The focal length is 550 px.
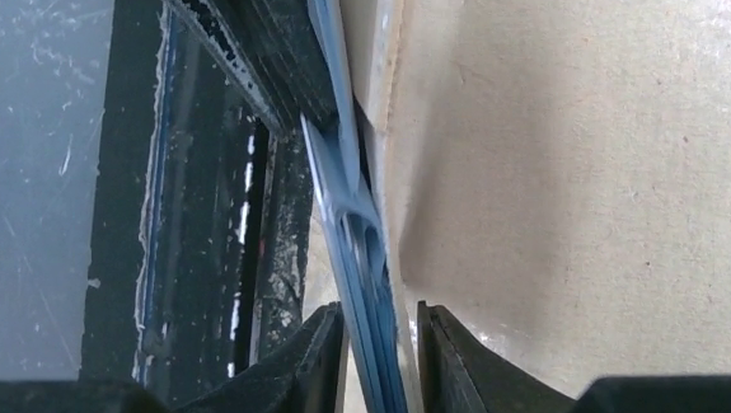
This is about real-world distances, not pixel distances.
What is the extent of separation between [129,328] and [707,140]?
27.8cm

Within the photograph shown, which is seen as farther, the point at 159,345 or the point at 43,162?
the point at 43,162

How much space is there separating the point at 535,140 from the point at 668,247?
5.5 cm

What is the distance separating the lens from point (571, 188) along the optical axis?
0.599ft

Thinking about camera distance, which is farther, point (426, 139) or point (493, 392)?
point (426, 139)

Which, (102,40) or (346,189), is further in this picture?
(102,40)

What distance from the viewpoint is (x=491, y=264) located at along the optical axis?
198mm

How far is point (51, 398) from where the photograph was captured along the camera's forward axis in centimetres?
3.4

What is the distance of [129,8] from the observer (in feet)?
0.989

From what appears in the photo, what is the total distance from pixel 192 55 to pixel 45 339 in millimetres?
196

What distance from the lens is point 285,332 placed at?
25.2 cm

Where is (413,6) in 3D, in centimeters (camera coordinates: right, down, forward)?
(1.9, -7.9, 21.6)

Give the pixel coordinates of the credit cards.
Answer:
[356,228]

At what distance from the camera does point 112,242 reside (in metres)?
0.305

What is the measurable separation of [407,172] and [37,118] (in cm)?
25.8

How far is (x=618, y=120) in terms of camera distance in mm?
175

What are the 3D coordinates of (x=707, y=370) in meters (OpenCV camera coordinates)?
(0.102, 0.049, 0.160)

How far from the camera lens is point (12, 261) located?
0.359 m
